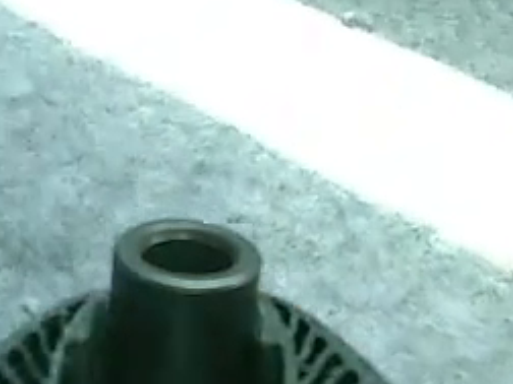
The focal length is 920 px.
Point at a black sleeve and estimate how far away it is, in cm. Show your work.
Location: (180, 328)
Endpoints: (91, 368), (258, 372)
Apparent size = √((258 - 91)² + (372 - 368)²) = 167 px
Actual size ≈ 2.1 cm
Distance = focal length × actual size / apparent size = 920 × 2.1 / 167 = 11.6 cm
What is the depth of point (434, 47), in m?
0.316
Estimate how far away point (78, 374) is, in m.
0.113
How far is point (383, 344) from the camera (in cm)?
23.1
